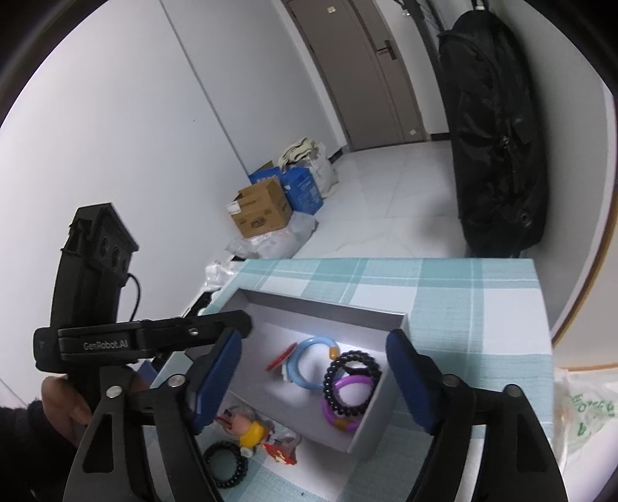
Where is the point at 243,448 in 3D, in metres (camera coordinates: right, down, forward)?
(-0.061, 0.155, 0.155)

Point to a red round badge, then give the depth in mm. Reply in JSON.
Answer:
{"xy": [279, 359], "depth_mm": 210}

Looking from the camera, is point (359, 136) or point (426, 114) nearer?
point (426, 114)

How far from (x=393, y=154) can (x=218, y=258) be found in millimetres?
1684

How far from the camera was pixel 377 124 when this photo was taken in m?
2.016

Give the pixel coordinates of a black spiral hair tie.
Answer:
(350, 384)

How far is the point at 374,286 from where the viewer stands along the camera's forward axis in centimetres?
26.7

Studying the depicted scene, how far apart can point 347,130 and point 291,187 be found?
1.463 metres

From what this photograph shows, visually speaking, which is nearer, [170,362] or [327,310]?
[327,310]

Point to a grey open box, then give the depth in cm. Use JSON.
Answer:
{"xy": [386, 409], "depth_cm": 13.6}

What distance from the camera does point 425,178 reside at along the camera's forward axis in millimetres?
1325

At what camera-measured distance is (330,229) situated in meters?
1.254

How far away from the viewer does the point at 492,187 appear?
27.3cm

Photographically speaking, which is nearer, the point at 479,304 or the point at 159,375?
the point at 479,304

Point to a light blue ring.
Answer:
[299,361]

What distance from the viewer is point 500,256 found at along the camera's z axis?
33.2 centimetres

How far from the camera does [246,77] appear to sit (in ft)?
3.908

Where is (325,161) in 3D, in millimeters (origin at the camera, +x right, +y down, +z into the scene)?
(74, -727, 1511)

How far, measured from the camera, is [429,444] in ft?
0.395

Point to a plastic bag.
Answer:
(583, 409)

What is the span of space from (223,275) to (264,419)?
3.244 ft

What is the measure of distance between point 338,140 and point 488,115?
7.861 ft
